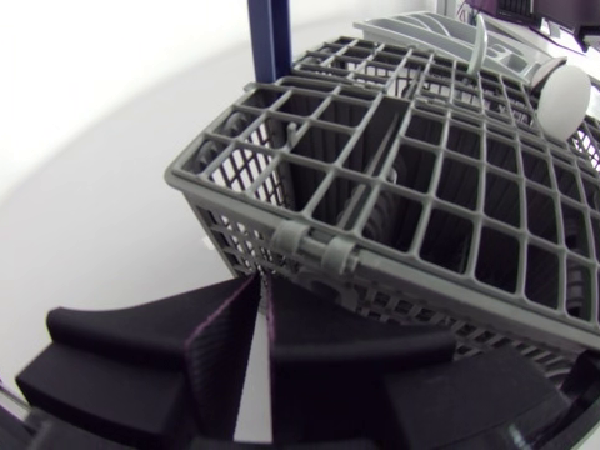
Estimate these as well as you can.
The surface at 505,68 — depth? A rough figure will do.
Depth: 30 centimeters.
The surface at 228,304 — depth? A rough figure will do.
Depth: 7 centimeters.
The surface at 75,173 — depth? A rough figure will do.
Depth: 30 centimeters.
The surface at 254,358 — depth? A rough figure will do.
Depth: 16 centimeters.
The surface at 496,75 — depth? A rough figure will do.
Depth: 16 centimeters.
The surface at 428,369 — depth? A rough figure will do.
Depth: 4 centimeters.
